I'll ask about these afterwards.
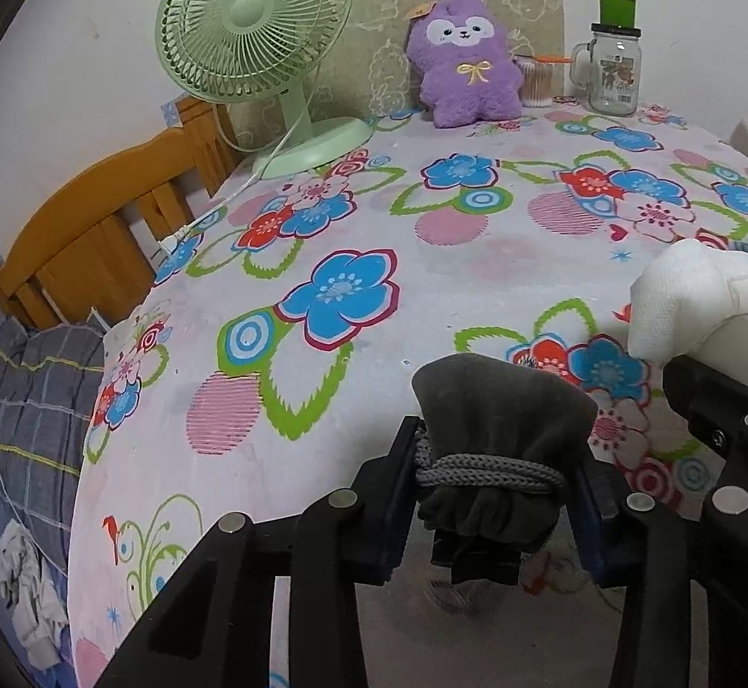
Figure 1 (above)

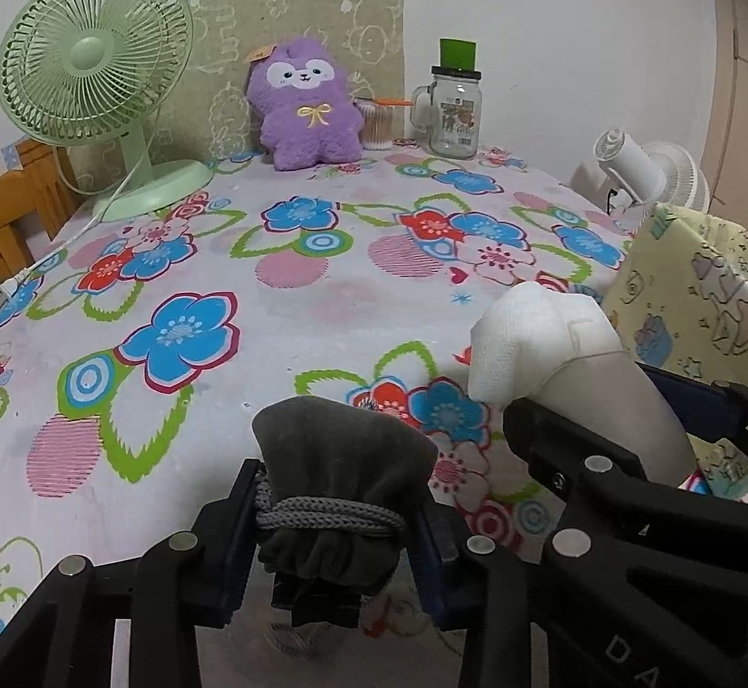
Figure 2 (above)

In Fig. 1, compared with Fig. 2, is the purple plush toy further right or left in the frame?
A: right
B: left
A
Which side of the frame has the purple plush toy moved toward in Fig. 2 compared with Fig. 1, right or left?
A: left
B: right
A
